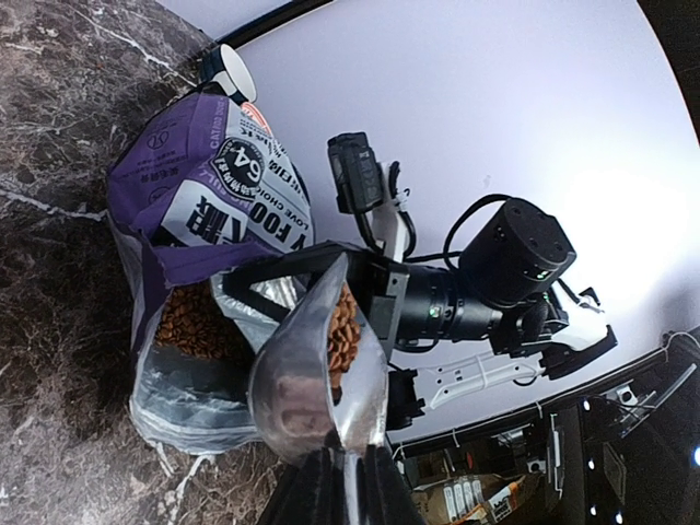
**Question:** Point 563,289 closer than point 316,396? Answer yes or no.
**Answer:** No.

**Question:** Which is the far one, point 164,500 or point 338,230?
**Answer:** Point 338,230.

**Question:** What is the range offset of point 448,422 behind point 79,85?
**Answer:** 50.5 centimetres.

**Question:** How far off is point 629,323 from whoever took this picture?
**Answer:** 66.0 centimetres.

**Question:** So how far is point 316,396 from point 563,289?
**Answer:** 33.7 centimetres.

